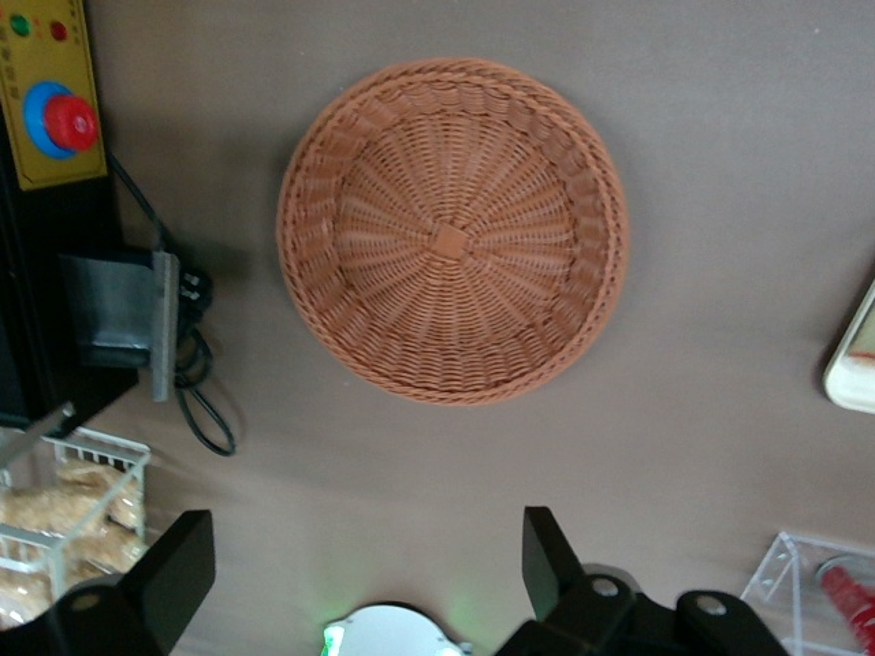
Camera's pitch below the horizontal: 65 deg
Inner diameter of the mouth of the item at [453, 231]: 10.8 inches
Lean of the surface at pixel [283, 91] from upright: 90 deg
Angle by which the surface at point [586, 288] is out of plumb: 31 deg
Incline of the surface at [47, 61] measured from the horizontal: 88 deg
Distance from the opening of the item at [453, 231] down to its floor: 1.7 inches
